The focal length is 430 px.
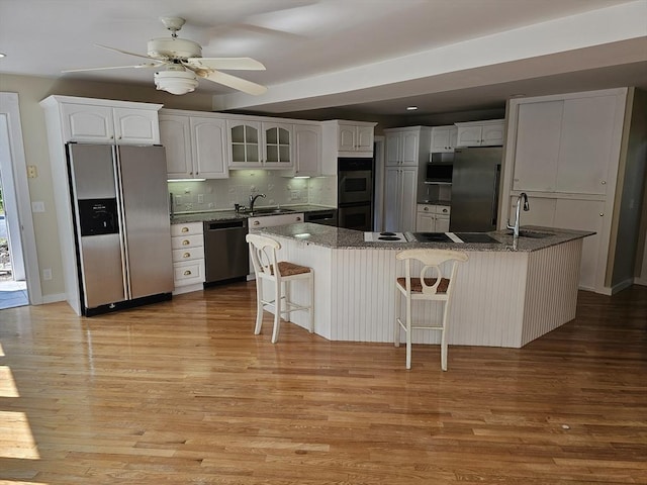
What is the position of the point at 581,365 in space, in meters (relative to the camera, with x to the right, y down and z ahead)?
(2.04, 0.97, 3.43)

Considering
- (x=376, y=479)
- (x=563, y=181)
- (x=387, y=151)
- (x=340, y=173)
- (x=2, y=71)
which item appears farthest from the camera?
(x=387, y=151)

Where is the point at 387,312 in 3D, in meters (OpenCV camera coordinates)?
(0.57, 0.62, 3.85)

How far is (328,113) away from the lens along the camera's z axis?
726 centimetres

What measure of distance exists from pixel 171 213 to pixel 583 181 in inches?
201

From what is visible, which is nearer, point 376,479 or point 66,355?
point 376,479

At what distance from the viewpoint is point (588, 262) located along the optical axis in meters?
5.34

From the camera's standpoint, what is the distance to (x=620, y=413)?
2.77m

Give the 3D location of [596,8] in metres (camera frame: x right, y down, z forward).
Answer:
(1.62, -1.39, 2.57)

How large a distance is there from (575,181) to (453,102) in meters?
1.98

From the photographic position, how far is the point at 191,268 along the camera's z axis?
5336 mm

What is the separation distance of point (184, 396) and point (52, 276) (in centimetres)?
308

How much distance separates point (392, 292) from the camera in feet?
12.5

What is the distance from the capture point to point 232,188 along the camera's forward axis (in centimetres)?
623

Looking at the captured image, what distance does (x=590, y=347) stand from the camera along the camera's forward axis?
3766 mm

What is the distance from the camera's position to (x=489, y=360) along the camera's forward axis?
11.6ft

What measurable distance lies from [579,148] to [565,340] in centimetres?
253

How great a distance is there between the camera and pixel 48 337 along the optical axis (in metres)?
4.01

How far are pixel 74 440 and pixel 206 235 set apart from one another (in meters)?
3.15

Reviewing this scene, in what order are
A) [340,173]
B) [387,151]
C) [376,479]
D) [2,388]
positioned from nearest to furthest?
[376,479]
[2,388]
[340,173]
[387,151]

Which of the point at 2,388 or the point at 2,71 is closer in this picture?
the point at 2,388

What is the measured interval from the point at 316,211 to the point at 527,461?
4.63 m

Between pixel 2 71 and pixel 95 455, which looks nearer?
pixel 95 455
